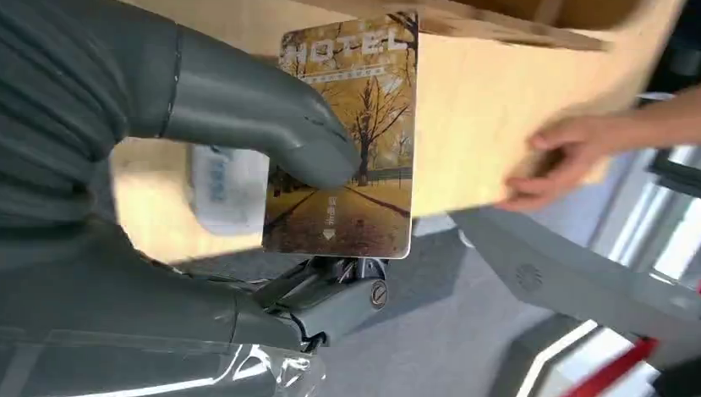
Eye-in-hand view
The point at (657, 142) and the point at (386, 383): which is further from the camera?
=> point at (386, 383)
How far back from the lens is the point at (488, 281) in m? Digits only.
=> 2.261
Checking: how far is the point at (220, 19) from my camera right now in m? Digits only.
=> 0.187
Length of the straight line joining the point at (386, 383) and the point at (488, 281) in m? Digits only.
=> 0.867
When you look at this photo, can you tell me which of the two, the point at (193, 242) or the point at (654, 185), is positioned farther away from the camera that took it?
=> point at (654, 185)
